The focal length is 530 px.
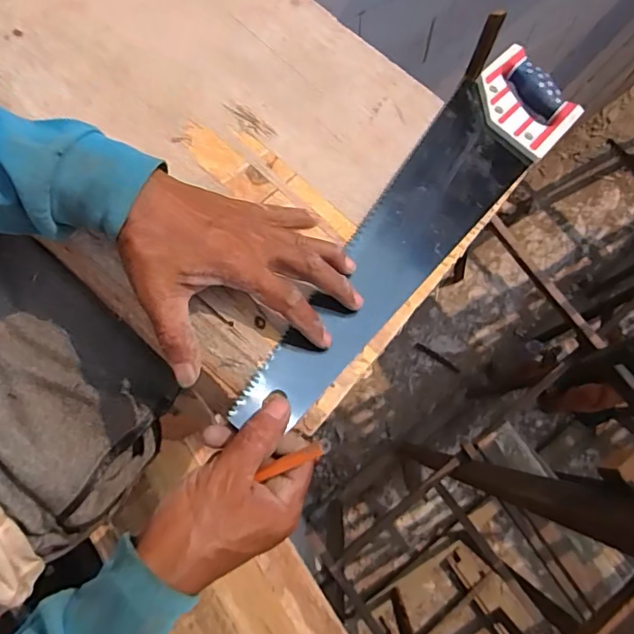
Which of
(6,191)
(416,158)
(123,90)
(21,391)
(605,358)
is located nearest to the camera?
(6,191)

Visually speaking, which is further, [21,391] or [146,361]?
[146,361]

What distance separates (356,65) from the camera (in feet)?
1.718

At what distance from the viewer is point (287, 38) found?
51.3 centimetres

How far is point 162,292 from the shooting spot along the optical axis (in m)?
0.329

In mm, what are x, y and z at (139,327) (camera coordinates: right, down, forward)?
(-136, 7, 415)

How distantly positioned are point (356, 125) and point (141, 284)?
26.6cm

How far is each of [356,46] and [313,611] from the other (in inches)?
30.21

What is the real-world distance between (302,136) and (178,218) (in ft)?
0.586

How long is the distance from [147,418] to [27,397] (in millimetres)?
86

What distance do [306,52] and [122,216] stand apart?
29.8cm

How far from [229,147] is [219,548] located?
30.4cm

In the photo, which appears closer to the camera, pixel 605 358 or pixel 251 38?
pixel 251 38

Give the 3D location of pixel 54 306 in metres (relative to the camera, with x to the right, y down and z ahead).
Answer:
(-0.203, -0.010, 0.422)

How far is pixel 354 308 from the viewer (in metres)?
0.388

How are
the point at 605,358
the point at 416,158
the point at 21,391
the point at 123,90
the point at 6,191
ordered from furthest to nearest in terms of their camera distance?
1. the point at 605,358
2. the point at 416,158
3. the point at 123,90
4. the point at 21,391
5. the point at 6,191

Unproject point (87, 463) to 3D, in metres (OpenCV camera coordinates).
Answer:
(-0.172, 0.109, 0.415)

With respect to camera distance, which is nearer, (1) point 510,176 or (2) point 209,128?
(2) point 209,128

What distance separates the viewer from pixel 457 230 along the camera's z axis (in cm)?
45.7

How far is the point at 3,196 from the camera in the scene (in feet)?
1.036

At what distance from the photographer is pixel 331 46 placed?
0.527 metres

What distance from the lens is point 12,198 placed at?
31.6 centimetres

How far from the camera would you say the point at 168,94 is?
448mm
